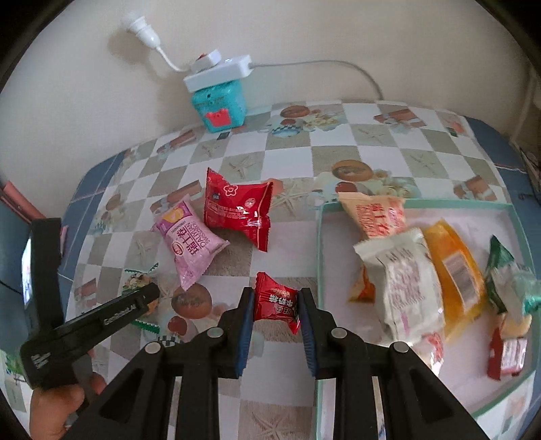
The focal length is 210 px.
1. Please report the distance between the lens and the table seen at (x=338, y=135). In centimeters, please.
About 27.7 centimeters
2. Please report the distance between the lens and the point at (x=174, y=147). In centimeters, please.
About 35.7 centimeters
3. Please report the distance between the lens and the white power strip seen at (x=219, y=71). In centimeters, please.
About 23.9 centimeters
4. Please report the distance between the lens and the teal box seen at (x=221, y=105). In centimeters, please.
About 28.6 centimeters
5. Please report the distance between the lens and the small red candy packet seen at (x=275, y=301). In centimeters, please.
About 11.5 centimeters
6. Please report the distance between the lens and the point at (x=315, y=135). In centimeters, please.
About 28.4 centimeters
